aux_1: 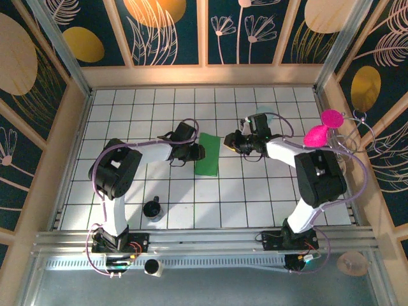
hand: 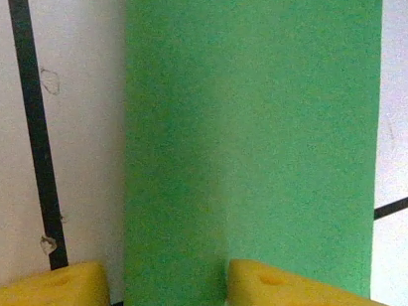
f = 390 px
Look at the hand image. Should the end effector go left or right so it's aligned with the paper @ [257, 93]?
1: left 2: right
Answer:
2
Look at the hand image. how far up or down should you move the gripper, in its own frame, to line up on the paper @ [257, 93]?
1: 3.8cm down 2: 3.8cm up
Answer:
2
